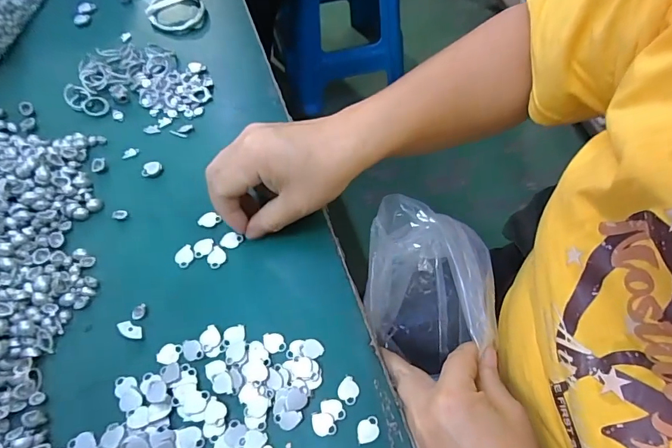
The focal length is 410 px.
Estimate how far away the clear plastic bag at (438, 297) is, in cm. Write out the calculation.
Edge pixels: (430, 207), (430, 375)
Physical size ≈ 14.5 cm
Apparent size = 375 − 207 = 168 px
Depth = focal length × physical size / apparent size = 410 × 14.5 / 168 = 35.4 cm
